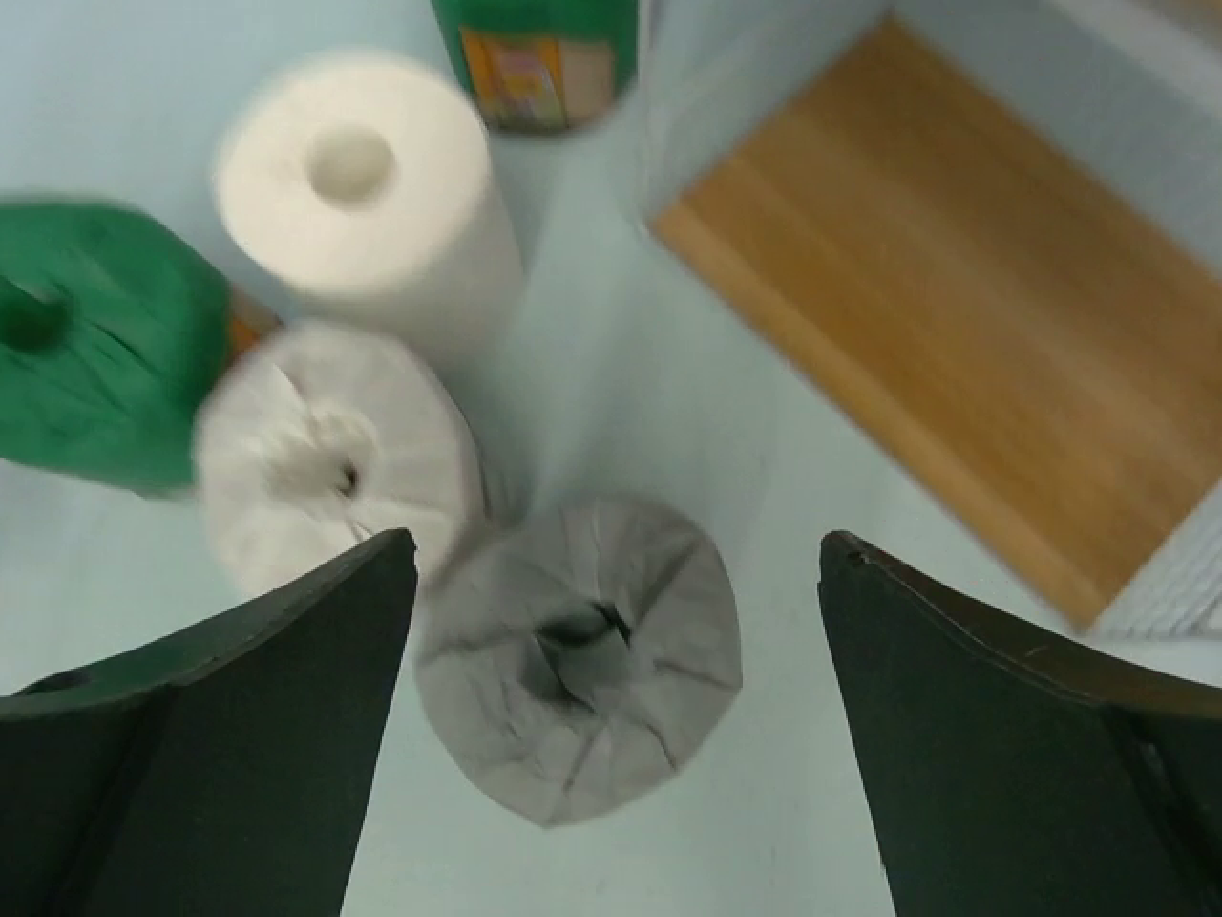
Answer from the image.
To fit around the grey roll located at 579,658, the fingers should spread 10.7 centimeters.
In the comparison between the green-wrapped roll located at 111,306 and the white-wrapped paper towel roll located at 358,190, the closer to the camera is the green-wrapped roll.
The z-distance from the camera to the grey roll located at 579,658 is 25.9 centimeters.
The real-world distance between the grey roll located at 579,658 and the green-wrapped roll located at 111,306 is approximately 20.8 centimeters.
